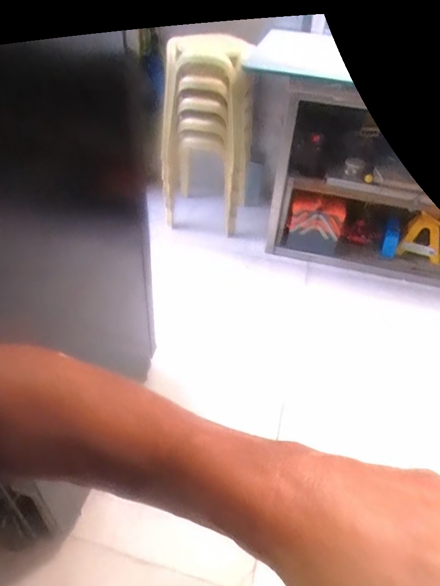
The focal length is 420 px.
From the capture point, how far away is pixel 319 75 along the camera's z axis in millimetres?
1216

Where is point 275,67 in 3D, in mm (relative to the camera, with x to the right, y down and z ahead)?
(150, -609, 1129)

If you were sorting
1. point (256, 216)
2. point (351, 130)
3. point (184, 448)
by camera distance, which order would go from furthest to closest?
point (256, 216) → point (351, 130) → point (184, 448)

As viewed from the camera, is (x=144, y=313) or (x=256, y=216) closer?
(x=144, y=313)

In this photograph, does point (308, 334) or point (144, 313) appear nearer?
point (144, 313)

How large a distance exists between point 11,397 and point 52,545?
0.913m

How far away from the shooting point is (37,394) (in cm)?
22.8

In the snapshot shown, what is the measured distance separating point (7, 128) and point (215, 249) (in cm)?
109.4

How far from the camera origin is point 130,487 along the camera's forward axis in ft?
0.712

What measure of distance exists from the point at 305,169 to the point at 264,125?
0.274m

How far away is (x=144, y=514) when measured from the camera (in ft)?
3.227

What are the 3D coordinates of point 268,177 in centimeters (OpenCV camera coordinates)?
(19.7, -46.8, 169.6)

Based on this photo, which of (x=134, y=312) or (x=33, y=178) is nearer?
(x=33, y=178)

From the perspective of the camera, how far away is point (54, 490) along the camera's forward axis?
933mm

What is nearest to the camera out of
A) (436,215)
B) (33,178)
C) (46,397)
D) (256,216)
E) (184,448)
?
(184,448)

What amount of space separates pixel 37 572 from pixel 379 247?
56.41 inches

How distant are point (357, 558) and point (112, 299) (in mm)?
951

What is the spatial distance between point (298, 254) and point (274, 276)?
133 millimetres

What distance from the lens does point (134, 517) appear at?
981mm

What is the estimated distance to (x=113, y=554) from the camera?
3.050ft

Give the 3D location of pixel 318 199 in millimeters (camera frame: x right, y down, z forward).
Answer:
(343, -325, 1462)

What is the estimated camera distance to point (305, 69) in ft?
3.871

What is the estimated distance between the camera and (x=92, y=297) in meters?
1.015
